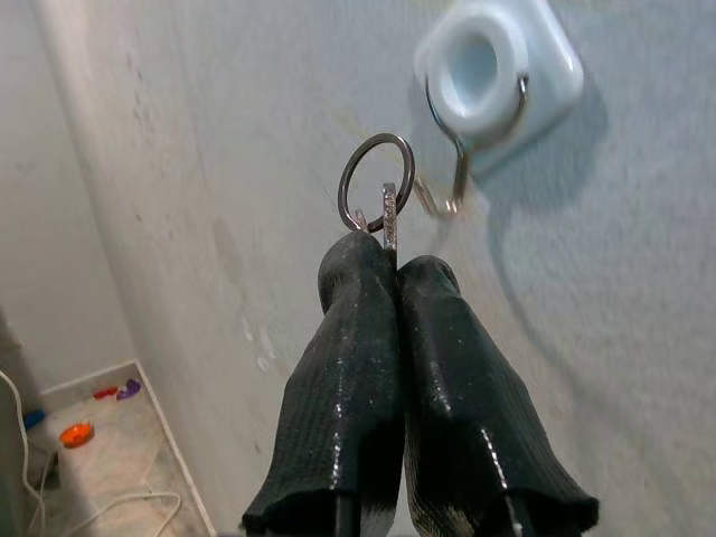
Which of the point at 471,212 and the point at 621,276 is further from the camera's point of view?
the point at 471,212

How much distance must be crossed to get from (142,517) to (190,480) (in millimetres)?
137

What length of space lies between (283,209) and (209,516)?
0.904m

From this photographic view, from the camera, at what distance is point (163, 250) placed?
57.8cm

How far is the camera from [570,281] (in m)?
0.125

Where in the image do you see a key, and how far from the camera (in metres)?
(388, 224), 0.122 metres

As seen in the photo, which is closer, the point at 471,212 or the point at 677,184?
the point at 677,184

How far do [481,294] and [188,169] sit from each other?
0.326 meters

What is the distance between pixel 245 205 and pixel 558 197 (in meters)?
0.230

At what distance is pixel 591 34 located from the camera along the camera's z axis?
10.3 centimetres

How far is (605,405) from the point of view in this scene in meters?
0.126

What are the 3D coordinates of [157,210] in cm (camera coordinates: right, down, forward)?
(-24.6, -6.3, 54.9)

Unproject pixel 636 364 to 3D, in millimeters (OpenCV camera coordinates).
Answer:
(71, 26, 116)

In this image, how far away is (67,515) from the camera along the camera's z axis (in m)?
1.057

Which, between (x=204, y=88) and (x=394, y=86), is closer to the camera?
(x=394, y=86)

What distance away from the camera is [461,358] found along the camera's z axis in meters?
0.064

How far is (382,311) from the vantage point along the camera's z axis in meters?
0.074

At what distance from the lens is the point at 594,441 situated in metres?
0.132
